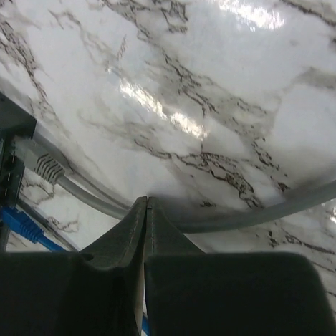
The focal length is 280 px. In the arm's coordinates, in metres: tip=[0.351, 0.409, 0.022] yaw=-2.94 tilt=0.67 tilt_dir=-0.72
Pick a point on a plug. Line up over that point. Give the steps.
Plug: at (44, 163)
Going straight down, the gripper lands at: (151, 199)
Offset right in the image ≈ -0.062 m
Offset up in the image ≈ 0.016 m
Image right, in the arm's axes = (cos(yaw), sin(yaw)) = (cos(-2.94), sin(-2.94)) = (-0.980, -0.200)
Image up, in the arm's axes = (-sin(yaw), cos(yaw)) = (0.200, -0.980)
Move = offset right × image right + offset up × image up = -0.062 × (-0.980, -0.200) + 0.016 × (0.200, -0.980) = (0.064, -0.003) m
Goal = tip + move = (0.351, 0.409) + (0.064, -0.003) = (0.415, 0.406) m
Distance to move = √(0.064² + (-0.003)²) = 0.064 m
Lined up to begin with (within 0.02 m)? 0.064 ≥ 0.02, so no
